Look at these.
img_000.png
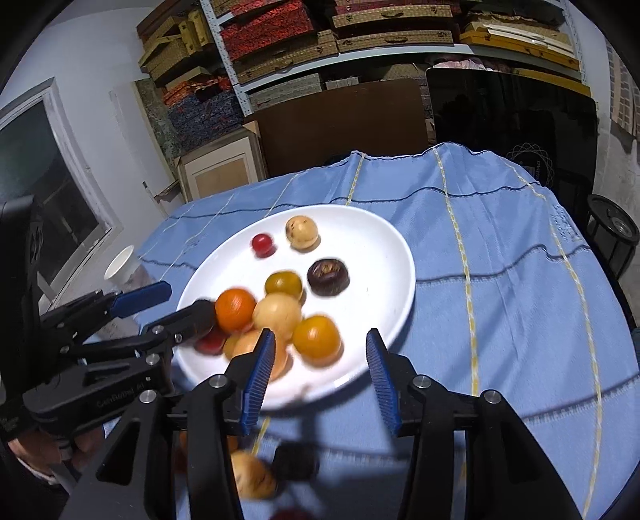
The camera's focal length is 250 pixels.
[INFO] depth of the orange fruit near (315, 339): 0.17 m
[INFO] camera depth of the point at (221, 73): 1.27 m
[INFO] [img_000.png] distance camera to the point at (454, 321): 0.19 m
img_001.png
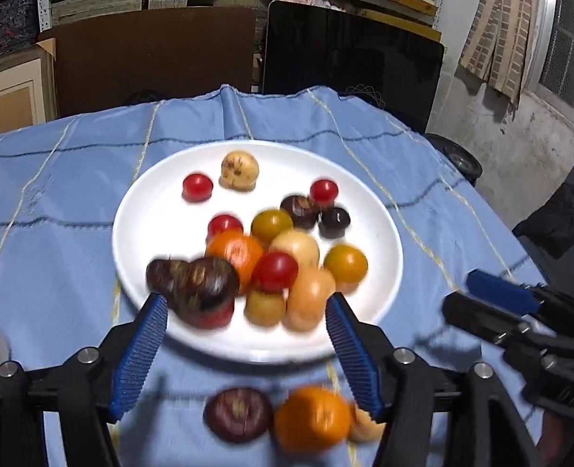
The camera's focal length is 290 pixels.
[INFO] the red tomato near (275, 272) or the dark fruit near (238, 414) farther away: The red tomato
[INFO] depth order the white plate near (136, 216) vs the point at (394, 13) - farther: The point at (394, 13)
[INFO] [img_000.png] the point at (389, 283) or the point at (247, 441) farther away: The point at (389, 283)
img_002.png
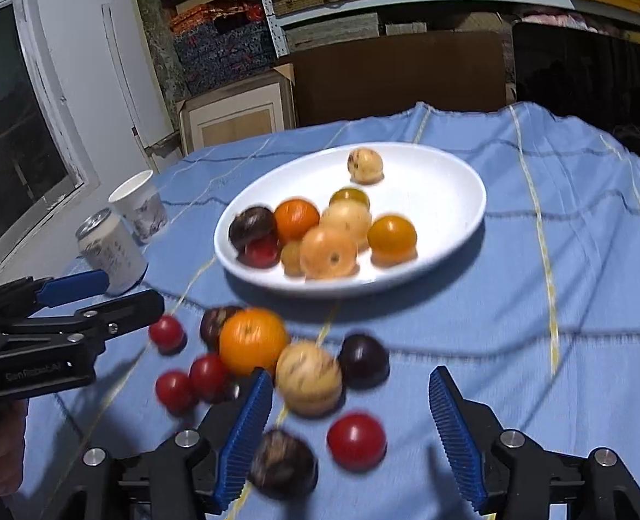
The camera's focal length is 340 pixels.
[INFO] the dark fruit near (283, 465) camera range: 0.14 m
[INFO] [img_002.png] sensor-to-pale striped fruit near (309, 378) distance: 0.17 m
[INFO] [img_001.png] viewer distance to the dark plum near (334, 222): 0.27 m
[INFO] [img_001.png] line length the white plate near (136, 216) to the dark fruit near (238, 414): 0.18 m
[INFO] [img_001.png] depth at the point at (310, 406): 0.15 m
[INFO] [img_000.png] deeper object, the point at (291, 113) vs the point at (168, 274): The point at (291, 113)
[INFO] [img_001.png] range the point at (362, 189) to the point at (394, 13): 1.41 m
